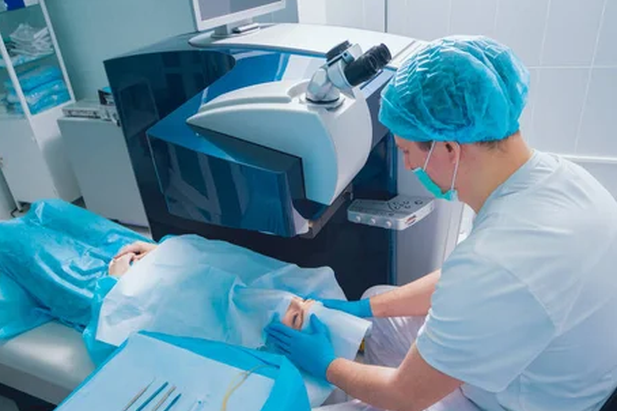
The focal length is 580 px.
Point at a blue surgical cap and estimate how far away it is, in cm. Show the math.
Location: (457, 91)
Edges: (382, 106), (527, 79)
Apparent size = sqrt((527 - 382)**2 + (106 - 79)**2) = 147 px
Real size ~ 27.4 cm
Distance = focal length * real size / apparent size = 580 * 27.4 / 147 = 108.1 cm
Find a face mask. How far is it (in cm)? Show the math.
Location: (434, 185)
Edges: (424, 161), (453, 200)
Apparent size = sqrt((453 - 424)**2 + (200 - 161)**2) = 49 px
Real size ~ 10.3 cm
Distance = focal length * real size / apparent size = 580 * 10.3 / 49 = 121.9 cm
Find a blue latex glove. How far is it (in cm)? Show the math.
Location: (303, 346)
Edges: (267, 325), (333, 359)
Apparent size = sqrt((333 - 267)**2 + (359 - 325)**2) = 74 px
Real size ~ 17.4 cm
Distance = focal length * real size / apparent size = 580 * 17.4 / 74 = 136.4 cm
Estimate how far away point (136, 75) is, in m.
1.511
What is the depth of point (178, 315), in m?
1.466
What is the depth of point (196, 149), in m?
1.259
